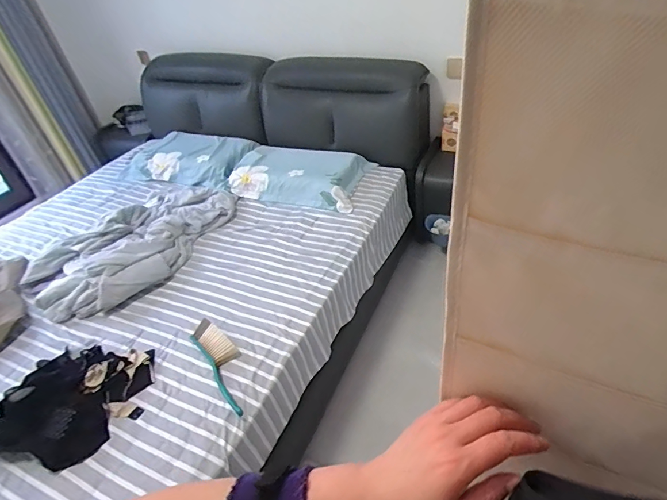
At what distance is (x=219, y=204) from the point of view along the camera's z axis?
6.596 feet

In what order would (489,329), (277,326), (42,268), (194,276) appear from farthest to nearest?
(42,268)
(194,276)
(277,326)
(489,329)

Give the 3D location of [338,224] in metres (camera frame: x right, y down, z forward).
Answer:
(0.028, -0.112, 1.821)

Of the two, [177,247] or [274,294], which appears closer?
[274,294]

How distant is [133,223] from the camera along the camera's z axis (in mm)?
1993

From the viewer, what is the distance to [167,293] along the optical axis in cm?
174.6

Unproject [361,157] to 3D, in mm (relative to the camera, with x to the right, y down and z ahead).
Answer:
(150, -480, 2147)

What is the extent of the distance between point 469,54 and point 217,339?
1.359m

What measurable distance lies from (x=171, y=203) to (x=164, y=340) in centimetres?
81.3

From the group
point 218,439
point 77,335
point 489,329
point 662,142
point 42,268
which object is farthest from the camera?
point 42,268

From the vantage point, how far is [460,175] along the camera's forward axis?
21.7cm

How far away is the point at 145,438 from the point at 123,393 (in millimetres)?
192

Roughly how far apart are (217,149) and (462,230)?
2.205 metres

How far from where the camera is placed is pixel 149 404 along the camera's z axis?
1296mm

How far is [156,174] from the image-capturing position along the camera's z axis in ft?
7.922

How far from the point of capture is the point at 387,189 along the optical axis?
6.329 feet

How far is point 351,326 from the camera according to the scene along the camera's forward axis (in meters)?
1.645

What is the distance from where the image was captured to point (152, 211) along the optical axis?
199.4 centimetres

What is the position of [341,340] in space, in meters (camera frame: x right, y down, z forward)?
(0.036, 0.350, 1.602)

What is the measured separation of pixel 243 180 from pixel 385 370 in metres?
1.142

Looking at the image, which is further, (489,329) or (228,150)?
(228,150)

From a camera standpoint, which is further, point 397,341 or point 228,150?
point 228,150

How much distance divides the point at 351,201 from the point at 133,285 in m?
0.953
